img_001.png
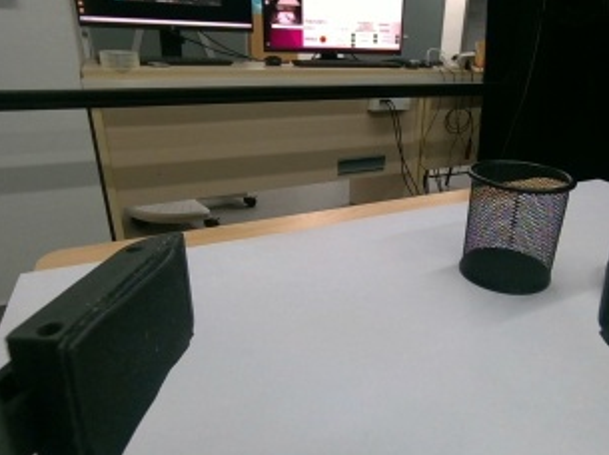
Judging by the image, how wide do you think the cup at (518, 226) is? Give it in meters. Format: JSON {"answer_m": 0.074}
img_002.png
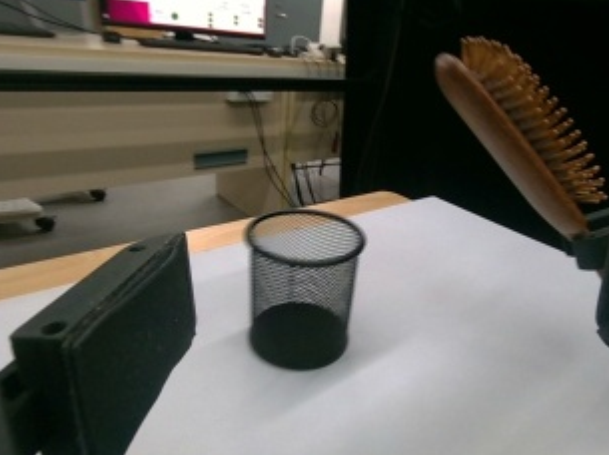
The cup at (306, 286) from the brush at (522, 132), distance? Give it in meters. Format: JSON {"answer_m": 0.169}
